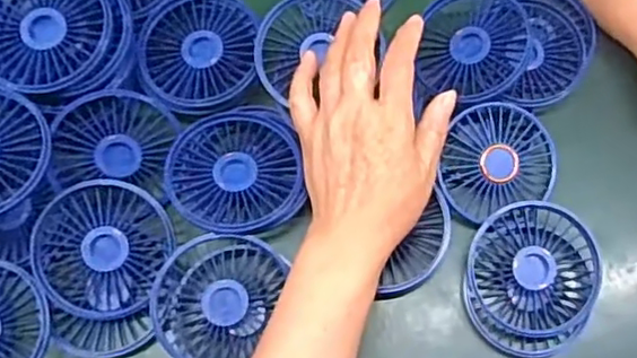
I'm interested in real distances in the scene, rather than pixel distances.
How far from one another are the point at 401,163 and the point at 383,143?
0.056 feet

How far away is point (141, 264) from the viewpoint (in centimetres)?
47.9

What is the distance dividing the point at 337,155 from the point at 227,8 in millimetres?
150

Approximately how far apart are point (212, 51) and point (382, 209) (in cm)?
17.6

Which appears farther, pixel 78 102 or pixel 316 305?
pixel 78 102

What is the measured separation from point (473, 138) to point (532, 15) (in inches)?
4.53

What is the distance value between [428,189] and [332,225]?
67mm

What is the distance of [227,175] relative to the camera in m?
0.470

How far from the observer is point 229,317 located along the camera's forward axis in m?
0.454

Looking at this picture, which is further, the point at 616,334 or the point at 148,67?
the point at 148,67

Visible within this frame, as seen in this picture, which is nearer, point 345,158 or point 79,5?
point 345,158

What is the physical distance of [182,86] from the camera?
1.624ft

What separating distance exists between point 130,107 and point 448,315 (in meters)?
0.259

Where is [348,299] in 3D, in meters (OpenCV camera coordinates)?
(0.019, 0.073, 0.412)

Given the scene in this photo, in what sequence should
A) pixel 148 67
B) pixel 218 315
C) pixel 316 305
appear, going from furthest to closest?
pixel 148 67
pixel 218 315
pixel 316 305

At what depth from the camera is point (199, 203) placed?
18.12 inches

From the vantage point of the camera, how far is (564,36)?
49.3 centimetres

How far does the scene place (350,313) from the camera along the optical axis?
1.358ft

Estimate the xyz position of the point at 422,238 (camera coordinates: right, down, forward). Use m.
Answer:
(0.071, 0.041, 0.459)

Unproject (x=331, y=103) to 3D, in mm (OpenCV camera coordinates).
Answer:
(9, -49, 446)

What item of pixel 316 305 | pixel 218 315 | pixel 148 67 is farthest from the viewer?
pixel 148 67

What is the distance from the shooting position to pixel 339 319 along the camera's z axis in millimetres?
410

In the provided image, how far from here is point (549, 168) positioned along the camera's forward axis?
47.0 centimetres
